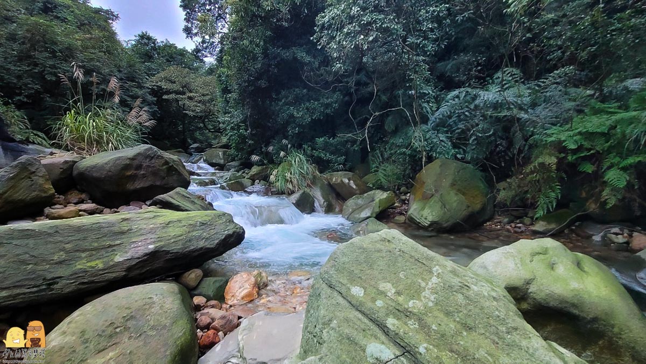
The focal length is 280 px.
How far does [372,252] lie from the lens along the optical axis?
170 cm

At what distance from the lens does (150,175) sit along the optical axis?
4434 millimetres

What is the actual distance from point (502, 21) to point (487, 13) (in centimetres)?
37

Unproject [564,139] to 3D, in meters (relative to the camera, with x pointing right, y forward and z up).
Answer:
(3.70, 4.21, 0.65)

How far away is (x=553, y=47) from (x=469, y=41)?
1.97 m

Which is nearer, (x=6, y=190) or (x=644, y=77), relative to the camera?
(x=6, y=190)

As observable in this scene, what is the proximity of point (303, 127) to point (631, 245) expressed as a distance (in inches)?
296

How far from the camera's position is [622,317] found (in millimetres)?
1853

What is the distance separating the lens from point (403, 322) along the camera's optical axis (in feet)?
4.33

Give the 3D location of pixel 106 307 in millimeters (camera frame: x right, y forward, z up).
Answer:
(-1513, 1931, -876)

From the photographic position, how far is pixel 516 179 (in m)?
5.05

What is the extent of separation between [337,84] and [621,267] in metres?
6.98

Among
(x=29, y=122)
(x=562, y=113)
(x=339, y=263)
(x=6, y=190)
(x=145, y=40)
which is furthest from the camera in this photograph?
(x=145, y=40)

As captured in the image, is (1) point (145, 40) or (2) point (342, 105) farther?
(1) point (145, 40)

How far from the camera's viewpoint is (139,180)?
14.1 feet

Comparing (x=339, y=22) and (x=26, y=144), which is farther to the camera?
(x=339, y=22)

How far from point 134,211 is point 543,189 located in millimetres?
6146

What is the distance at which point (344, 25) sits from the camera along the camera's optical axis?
6227mm

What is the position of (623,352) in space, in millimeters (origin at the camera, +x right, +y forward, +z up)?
(1981, 1817, -1126)

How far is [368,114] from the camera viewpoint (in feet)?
27.7

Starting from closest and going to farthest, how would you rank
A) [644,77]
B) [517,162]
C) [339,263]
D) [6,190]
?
1. [339,263]
2. [6,190]
3. [644,77]
4. [517,162]

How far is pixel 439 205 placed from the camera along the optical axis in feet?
17.5

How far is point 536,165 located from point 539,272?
3381 mm
